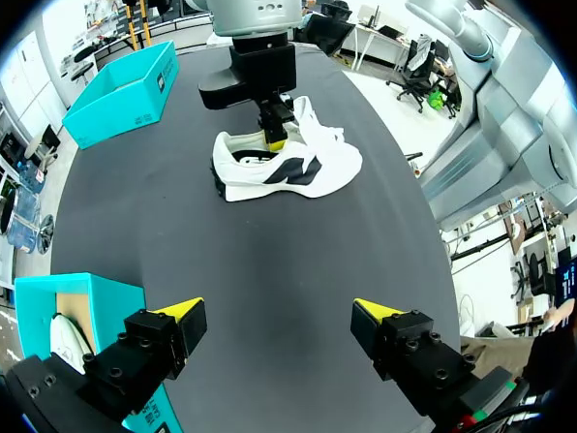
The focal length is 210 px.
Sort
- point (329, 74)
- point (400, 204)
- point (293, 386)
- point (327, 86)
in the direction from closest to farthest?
1. point (293, 386)
2. point (400, 204)
3. point (327, 86)
4. point (329, 74)

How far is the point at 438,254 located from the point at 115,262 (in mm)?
694

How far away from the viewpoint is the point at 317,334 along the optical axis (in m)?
0.290

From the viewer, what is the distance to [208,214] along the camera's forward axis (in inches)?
13.55

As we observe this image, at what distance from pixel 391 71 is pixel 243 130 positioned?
4100 mm

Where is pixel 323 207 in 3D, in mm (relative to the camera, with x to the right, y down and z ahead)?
(67, -17, 386)

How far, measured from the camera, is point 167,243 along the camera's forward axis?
1.016 ft

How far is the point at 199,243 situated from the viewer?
0.320 m

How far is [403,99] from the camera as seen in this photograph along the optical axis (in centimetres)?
227.2

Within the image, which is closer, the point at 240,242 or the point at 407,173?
the point at 240,242

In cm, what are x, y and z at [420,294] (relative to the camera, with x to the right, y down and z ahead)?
(28.2, 16.2, 34.5)

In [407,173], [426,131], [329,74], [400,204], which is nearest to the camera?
[400,204]

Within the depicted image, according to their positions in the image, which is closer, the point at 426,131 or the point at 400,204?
the point at 400,204

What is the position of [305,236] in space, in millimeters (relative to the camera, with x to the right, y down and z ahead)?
(30, 35, 356)

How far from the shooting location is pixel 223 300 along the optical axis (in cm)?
29.0

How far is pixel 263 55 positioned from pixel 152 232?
331 millimetres

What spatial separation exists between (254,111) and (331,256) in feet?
1.302

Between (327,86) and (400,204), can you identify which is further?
(327,86)

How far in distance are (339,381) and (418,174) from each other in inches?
44.77

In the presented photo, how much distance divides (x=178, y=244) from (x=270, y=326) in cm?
20.6

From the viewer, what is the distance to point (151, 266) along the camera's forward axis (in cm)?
28.7

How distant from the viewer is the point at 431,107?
249.9 cm

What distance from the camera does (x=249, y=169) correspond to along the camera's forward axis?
303 millimetres
